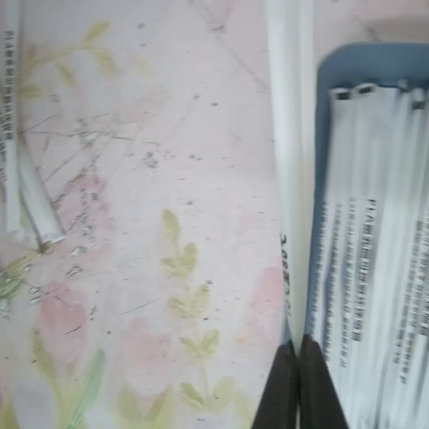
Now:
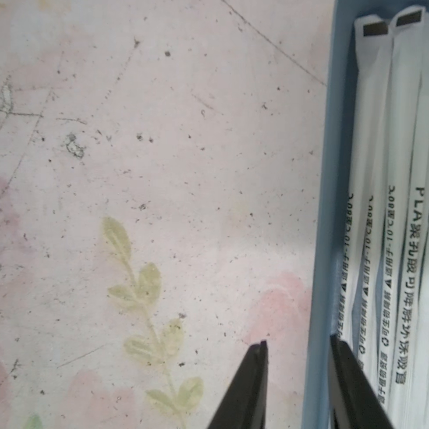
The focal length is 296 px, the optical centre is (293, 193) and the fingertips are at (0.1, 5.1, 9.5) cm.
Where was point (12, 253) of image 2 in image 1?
[102, 229]
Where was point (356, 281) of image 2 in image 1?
[328, 263]
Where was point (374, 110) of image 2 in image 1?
[342, 147]
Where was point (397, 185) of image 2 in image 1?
[356, 197]
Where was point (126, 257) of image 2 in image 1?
[175, 238]
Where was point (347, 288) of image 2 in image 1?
[321, 268]
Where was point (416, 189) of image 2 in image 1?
[369, 201]
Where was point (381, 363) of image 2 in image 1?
[343, 326]
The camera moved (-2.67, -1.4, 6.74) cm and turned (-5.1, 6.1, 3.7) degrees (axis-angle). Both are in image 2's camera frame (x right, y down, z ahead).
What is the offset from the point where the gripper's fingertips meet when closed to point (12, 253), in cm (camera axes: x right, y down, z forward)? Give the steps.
Match in image 1: (102, 229)
Lens distortion: small
Without the rotation = (102, 229) rotated by (5.1, -6.1, -3.7) degrees = (58, 218)
Shift in x = 58 − 12 = 46 px
Pixels from centre = 58 − 293 = -235 px
Depth = (focal length × move right − pixels from centre × move ahead) / shift = (296 × (-2.67) − (-235) × 6.74) / 46 = (-790.32 − (-1583.9)) / 46 = 793.58 / 46 = 17.3 cm
Right of the camera ≈ -16.6 cm
Down from the camera ≈ 3.2 cm
Offset = (right, down, depth) − fingertips = (-16.6, 3.2, 17.3) − (0.1, 5.1, 9.5) = (-16.7, -1.9, 7.8) cm
Would closing now pinch that exact spot? no
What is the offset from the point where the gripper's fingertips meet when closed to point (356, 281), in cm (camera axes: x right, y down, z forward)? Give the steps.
Match in image 1: (328, 263)
Lens distortion: small
Without the rotation = (328, 263) rotated by (5.1, -6.1, -3.7) degrees = (300, 234)
Shift in x = 300 − 356 = -56 px
Pixels from centre = 300 − 293 = 7 px
Depth = (focal length × move right − pixels from centre × move ahead) / shift = (296 × (-2.67) − 7 × 6.74) / (-56) = (-790.32 − 47.18) / (-56) = -837.5 / (-56) = 15.0 cm
Right of the camera ≈ 3.2 cm
Down from the camera ≈ 4.1 cm
Offset = (right, down, depth) − fingertips = (3.2, 4.1, 15.0) − (0.1, 5.1, 9.5) = (3.1, -1.0, 5.5) cm
Would closing now pinch that exact spot? no
